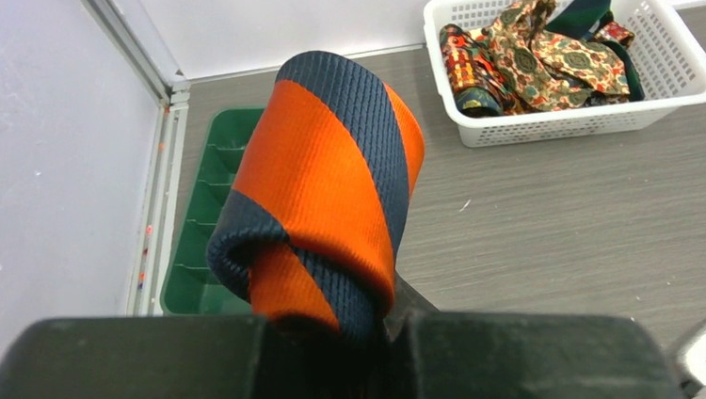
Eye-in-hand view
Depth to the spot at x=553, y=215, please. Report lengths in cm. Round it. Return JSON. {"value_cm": 55}
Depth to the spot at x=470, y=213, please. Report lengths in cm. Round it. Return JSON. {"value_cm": 57}
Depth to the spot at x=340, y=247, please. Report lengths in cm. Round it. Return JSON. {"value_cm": 7}
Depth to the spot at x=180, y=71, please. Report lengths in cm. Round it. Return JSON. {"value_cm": 76}
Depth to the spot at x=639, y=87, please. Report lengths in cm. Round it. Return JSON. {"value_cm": 57}
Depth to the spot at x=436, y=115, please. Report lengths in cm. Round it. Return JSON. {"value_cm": 66}
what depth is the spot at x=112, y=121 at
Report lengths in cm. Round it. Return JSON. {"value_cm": 63}
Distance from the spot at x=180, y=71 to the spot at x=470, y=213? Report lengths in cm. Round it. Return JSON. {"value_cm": 58}
